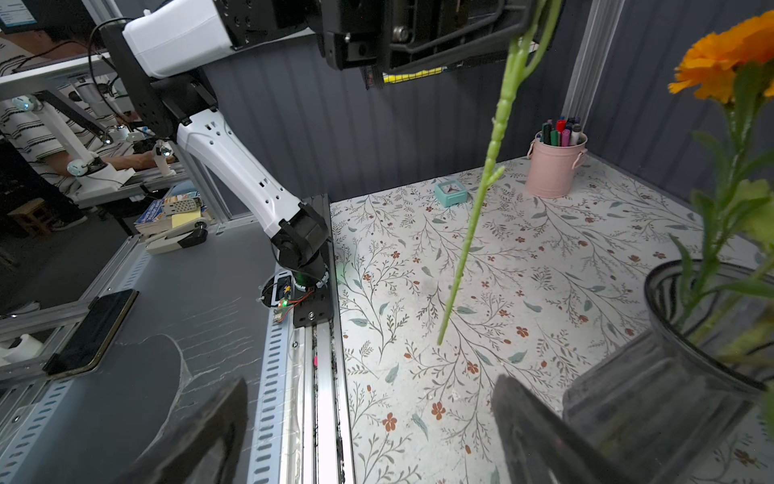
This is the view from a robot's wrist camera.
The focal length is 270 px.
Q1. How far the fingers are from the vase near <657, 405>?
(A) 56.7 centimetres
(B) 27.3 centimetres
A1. (B)

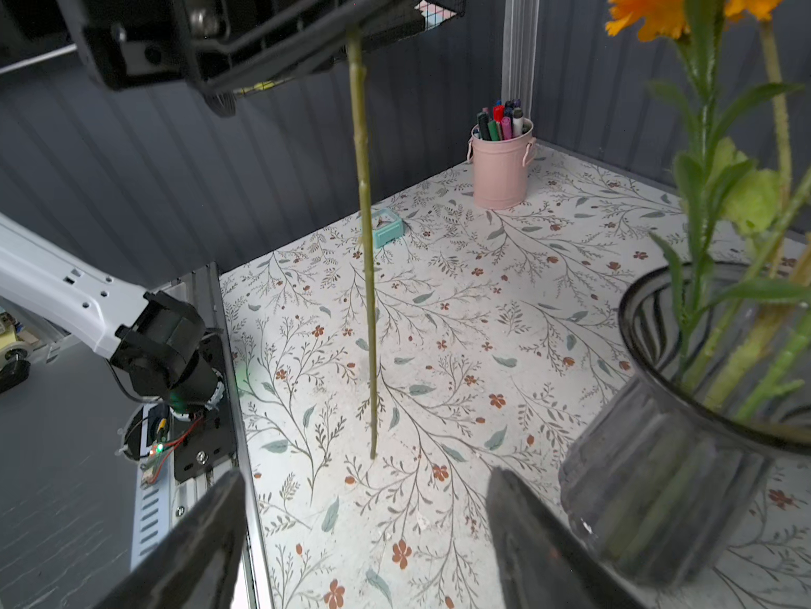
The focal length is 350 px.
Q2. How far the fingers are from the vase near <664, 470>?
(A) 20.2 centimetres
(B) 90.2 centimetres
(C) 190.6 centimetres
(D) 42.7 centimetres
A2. (A)

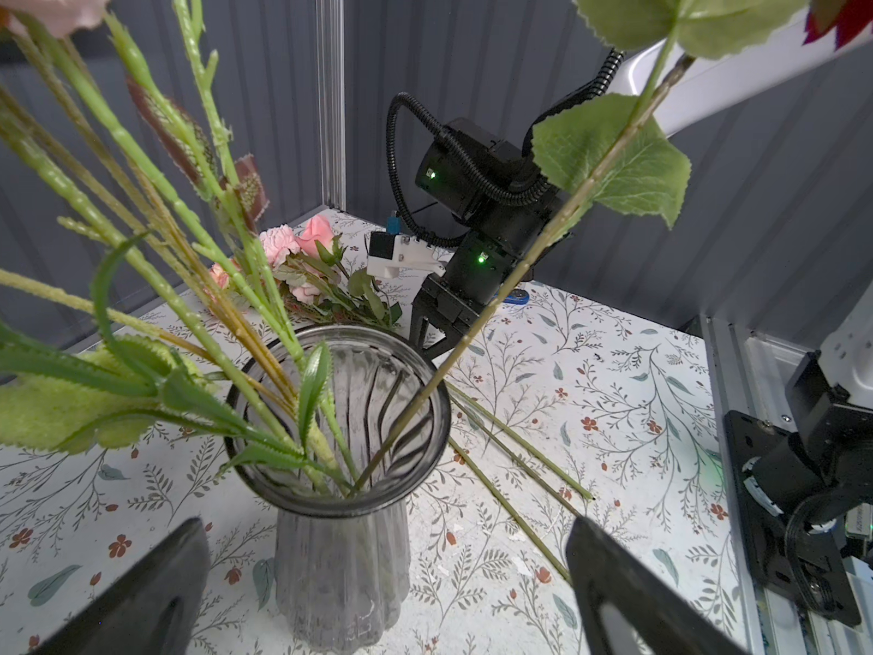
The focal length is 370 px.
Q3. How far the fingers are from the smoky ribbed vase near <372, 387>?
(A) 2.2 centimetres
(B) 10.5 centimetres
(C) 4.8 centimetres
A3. (B)

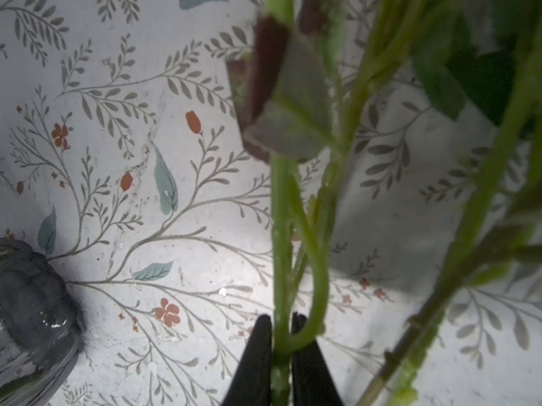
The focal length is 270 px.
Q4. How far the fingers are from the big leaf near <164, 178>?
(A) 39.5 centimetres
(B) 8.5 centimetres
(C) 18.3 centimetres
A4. (B)

